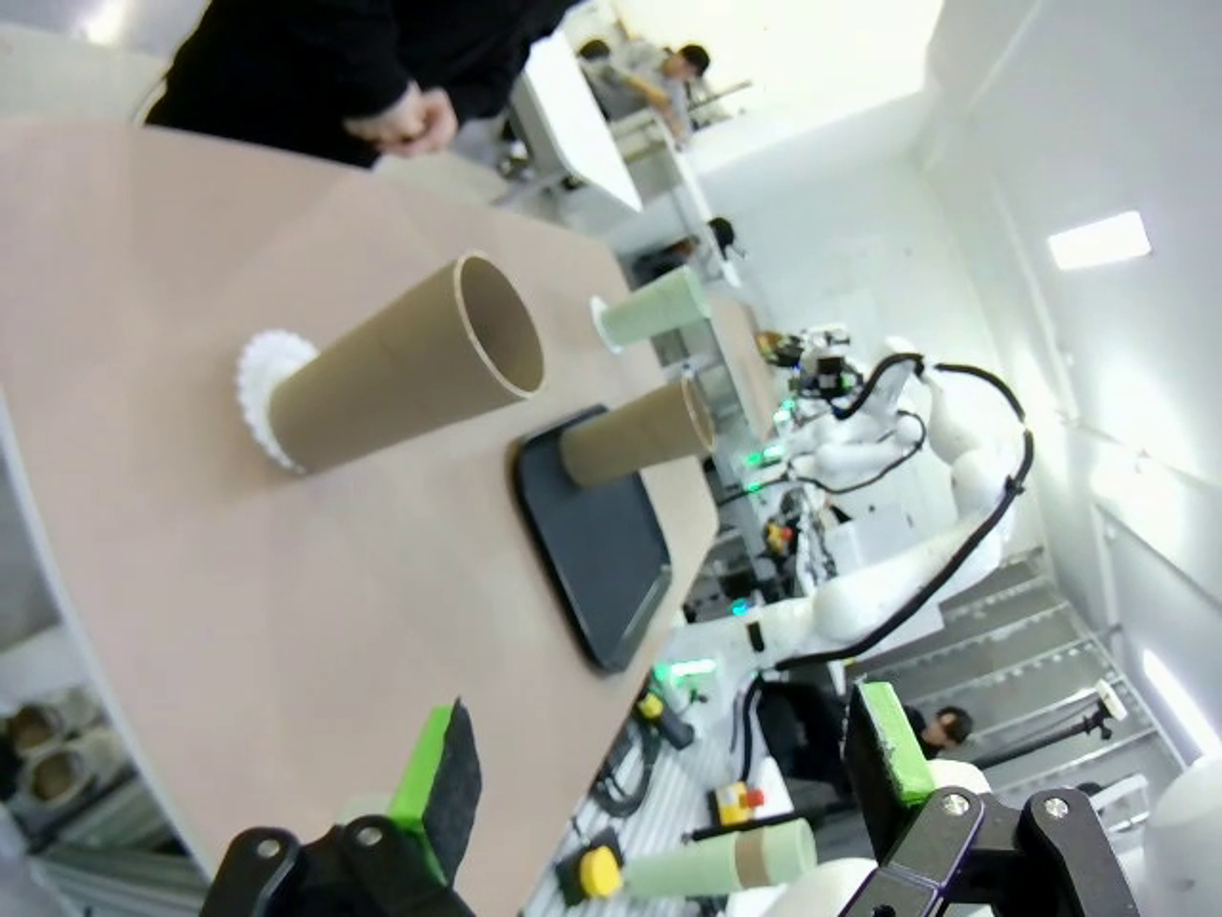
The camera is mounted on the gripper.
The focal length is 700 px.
- With the gripper opened to 20 cm, will the brown cup at pixel x=451, y=352 fit between the fingers? Return a boolean.
= True
- Camera-to-brown cup at pixel x=451, y=352 range in cm? Leave out the unit.
= 33.5
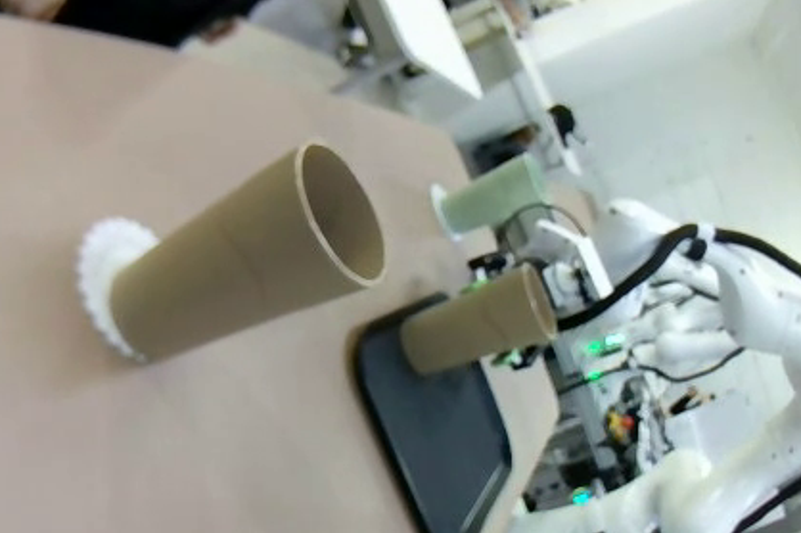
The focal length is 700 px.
- Camera-to-brown cup at pixel x=290, y=240 range in cm? Leave out the unit.
= 33.7
